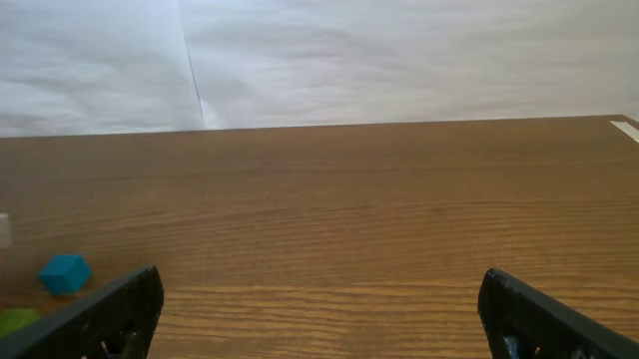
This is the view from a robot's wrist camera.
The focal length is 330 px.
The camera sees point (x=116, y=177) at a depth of 19.8 inches.
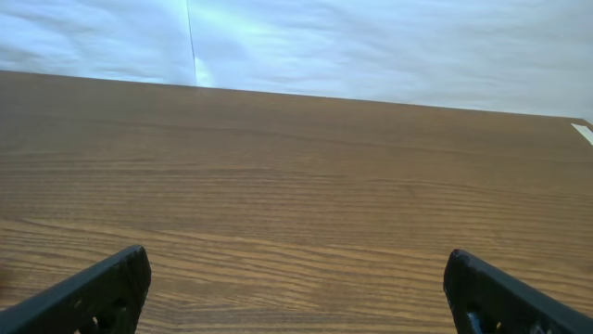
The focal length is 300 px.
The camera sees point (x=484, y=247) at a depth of 12.8 inches.
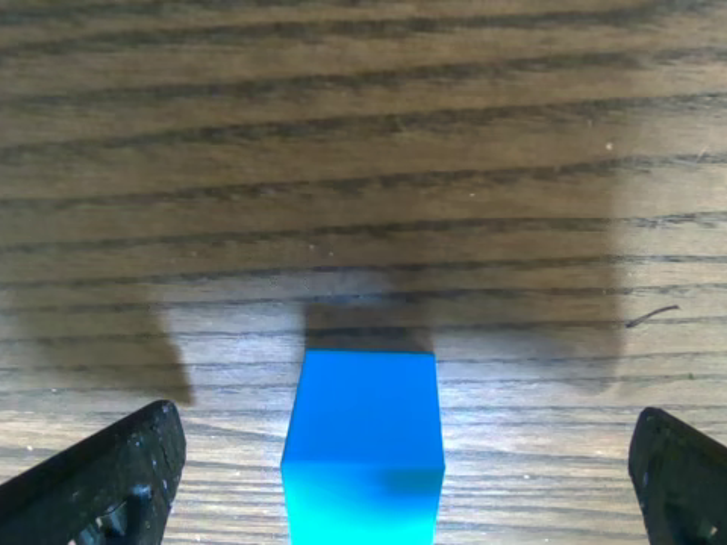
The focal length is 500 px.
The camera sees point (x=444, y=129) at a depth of 3.0 inches.
